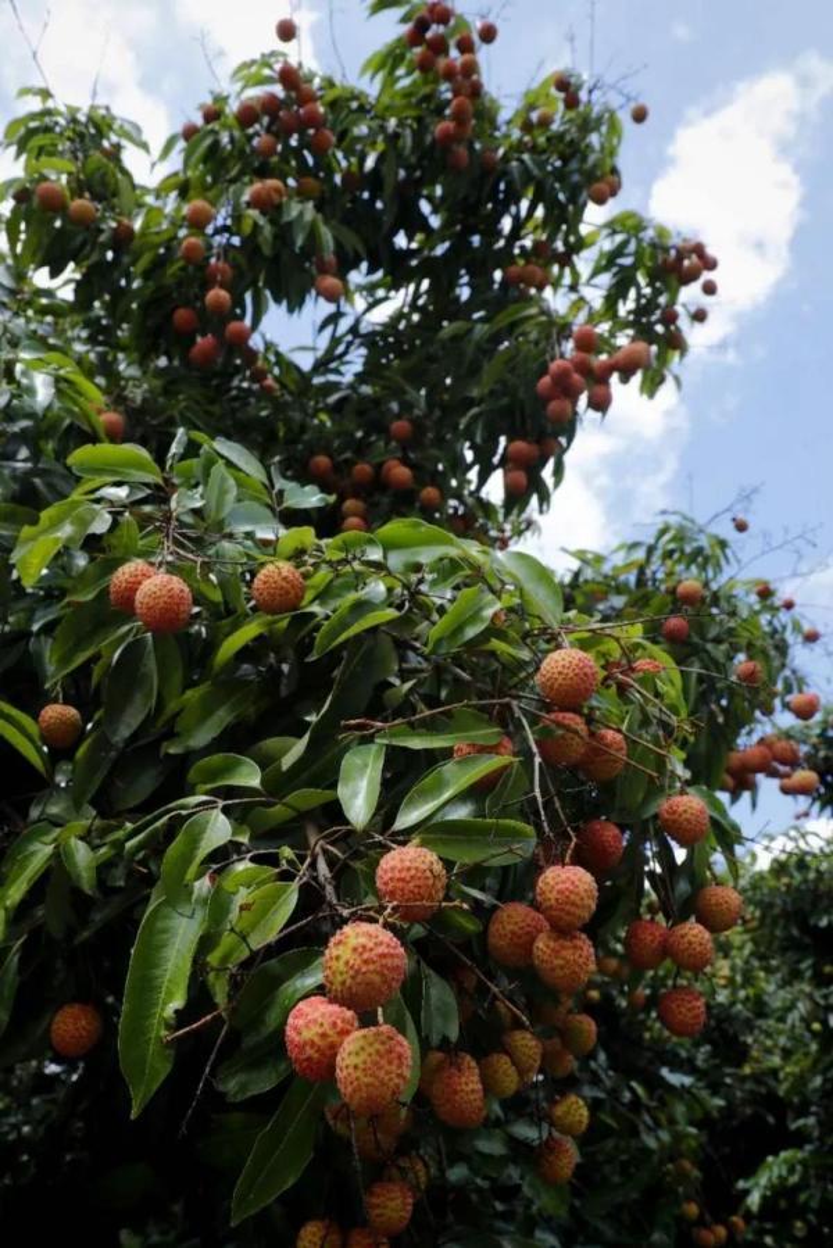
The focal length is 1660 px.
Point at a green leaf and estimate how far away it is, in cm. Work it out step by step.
Location: (157, 990)
Edges: (132, 1115), (196, 884)
Apparent span = √((196 − 132)² + (1115 − 884)²) = 240 px
Real span ≈ 9.8 cm
Distance from the camera = focal length × real span ÷ apparent span = 1660 × 9.8 ÷ 240 = 67.8 cm
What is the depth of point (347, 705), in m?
0.852
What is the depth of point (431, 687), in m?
0.908
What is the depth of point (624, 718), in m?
0.869
